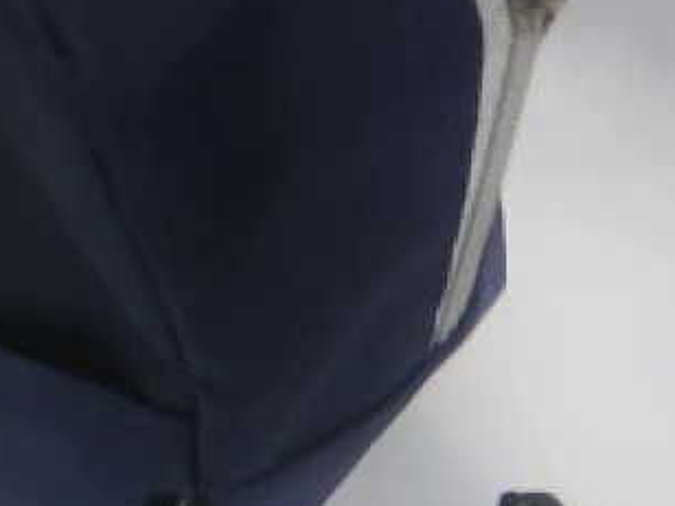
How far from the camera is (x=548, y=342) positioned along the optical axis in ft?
1.093

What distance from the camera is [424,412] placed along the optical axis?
0.315m

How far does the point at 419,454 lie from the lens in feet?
1.014

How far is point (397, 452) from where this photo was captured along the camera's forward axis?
30.8cm

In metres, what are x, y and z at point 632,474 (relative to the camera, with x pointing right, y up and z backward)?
(0.087, -0.066, -0.317)

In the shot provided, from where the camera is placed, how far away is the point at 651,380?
1.093 feet

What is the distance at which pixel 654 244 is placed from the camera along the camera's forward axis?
1.170 feet

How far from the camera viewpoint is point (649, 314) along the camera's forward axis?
0.344 m

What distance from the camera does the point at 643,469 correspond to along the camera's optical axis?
0.319 m

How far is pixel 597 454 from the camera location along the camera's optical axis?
31.9 cm

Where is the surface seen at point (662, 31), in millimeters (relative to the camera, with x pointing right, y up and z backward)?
(119, 81, -398)

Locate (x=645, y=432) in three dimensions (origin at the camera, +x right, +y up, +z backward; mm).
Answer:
(93, -54, -325)
